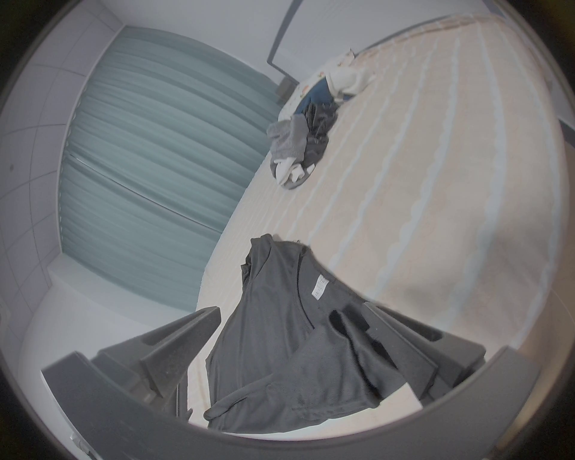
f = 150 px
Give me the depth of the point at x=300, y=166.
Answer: 39.0 centimetres
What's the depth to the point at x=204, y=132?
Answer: 123.7 centimetres
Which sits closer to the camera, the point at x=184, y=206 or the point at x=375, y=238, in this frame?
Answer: the point at x=375, y=238
